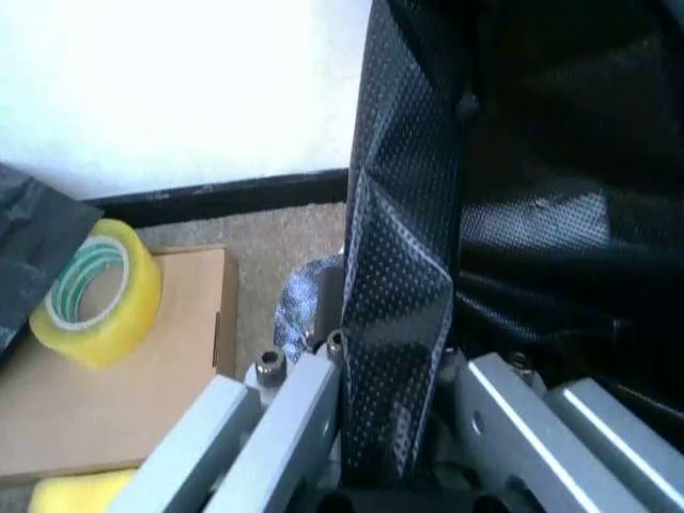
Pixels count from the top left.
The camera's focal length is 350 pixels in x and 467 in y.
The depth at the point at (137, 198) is 49 centimeters.
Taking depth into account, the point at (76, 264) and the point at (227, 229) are 19 centimeters apart.
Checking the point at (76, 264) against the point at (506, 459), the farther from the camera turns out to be the point at (76, 264).
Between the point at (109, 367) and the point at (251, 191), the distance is 24 centimeters.
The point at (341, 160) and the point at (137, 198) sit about 29 centimeters from each other.
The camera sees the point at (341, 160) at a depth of 48 centimeters.
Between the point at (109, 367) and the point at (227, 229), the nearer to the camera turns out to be the point at (109, 367).
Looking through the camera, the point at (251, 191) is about 50 centimeters away.
